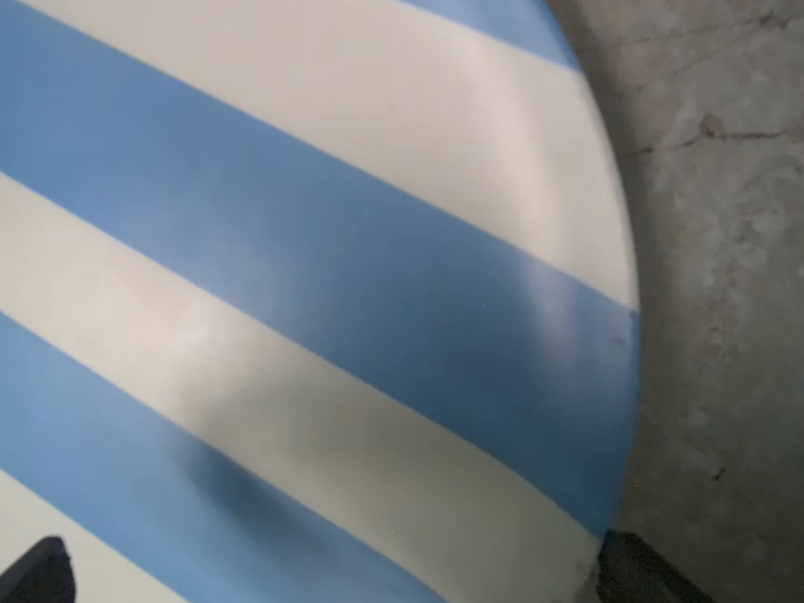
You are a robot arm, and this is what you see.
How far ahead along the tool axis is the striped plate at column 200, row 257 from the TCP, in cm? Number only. 4.0
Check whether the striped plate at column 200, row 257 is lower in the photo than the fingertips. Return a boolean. false
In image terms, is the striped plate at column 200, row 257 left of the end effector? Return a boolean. true
